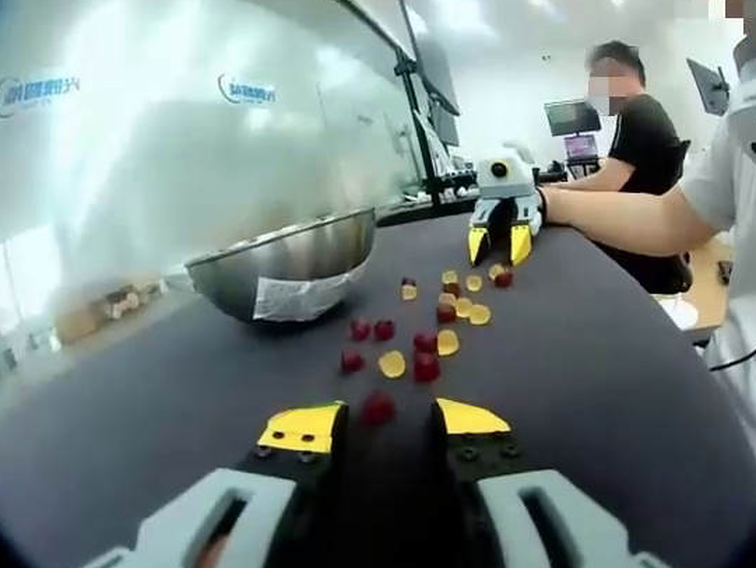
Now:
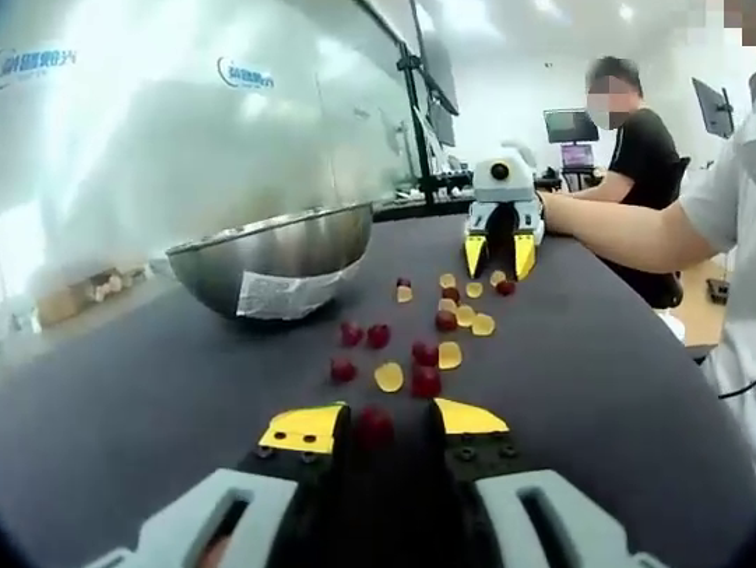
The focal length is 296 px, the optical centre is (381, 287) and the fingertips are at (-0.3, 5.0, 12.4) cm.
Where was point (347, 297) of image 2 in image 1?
[355, 299]
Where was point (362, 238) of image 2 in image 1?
[366, 242]
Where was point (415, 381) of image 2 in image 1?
[416, 367]
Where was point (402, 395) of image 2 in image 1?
[404, 380]
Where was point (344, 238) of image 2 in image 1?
[350, 243]
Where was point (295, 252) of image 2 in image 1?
[305, 259]
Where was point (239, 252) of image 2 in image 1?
[254, 261]
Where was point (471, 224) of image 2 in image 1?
[475, 219]
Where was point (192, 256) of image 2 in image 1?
[211, 267]
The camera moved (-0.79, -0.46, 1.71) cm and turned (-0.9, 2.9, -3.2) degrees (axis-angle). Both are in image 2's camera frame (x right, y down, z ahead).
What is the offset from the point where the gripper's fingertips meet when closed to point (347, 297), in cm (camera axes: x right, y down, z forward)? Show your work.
Match in image 1: (355, 299)
Lens distortion: small
With the camera's turn undone = (355, 299) rotated by (0.9, -2.9, 3.2) degrees = (339, 293)
Parallax in x = 339 − 347 = -8 px, too small to triangulate
Estimated depth ≈ 30.7 cm
Right of the camera = (x − centre x) × depth / focal length = (347 − 381) × 30.7 / 296 = -3.5 cm
Down from the camera = (y − centre y) × depth / focal length = (297 − 287) × 30.7 / 296 = 1.0 cm
Offset = (right, down, depth) − fingertips = (-3.5, 1.0, 30.7) − (-0.3, 5.0, 12.4) = (-3.2, -4.0, 18.3) cm
Between the fingers? no
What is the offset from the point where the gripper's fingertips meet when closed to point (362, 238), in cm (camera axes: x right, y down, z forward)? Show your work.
Match in image 1: (366, 242)
Lens distortion: small
With the camera's turn undone = (366, 242) rotated by (0.9, -2.9, 3.2) degrees = (354, 236)
Parallax in x = 354 − 362 = -8 px, too small to triangulate
Estimated depth ≈ 24.7 cm
Right of the camera = (x − centre x) × depth / focal length = (362 − 381) × 24.7 / 296 = -1.6 cm
Down from the camera = (y − centre y) × depth / focal length = (238 − 287) × 24.7 / 296 = -4.1 cm
Offset = (right, down, depth) − fingertips = (-1.6, -4.1, 24.7) − (-0.3, 5.0, 12.4) = (-1.3, -9.1, 12.3) cm
Between the fingers? no
